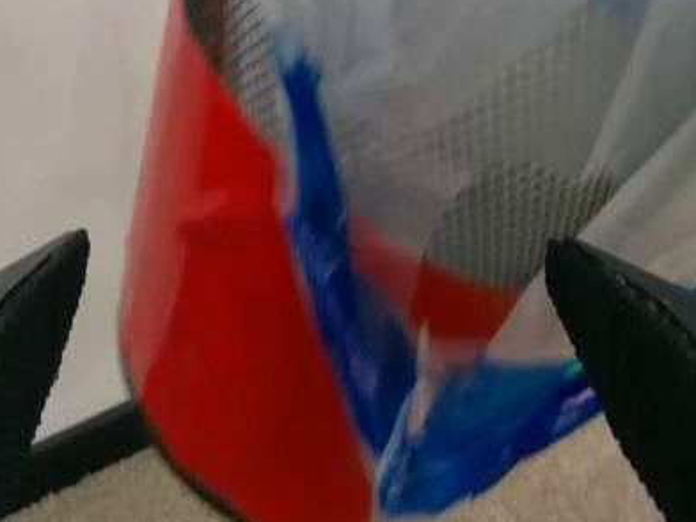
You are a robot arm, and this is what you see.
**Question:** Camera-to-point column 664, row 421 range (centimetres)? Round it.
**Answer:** Somewhere near 9cm.

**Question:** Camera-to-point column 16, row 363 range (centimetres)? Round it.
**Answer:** Somewhere near 9cm.

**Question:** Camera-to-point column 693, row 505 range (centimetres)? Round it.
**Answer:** Somewhere near 9cm.

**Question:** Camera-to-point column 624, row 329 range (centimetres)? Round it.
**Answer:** Somewhere near 10cm.

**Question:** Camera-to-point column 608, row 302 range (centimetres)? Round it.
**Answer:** Somewhere near 11cm.

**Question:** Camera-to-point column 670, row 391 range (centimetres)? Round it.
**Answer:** Somewhere near 9cm.

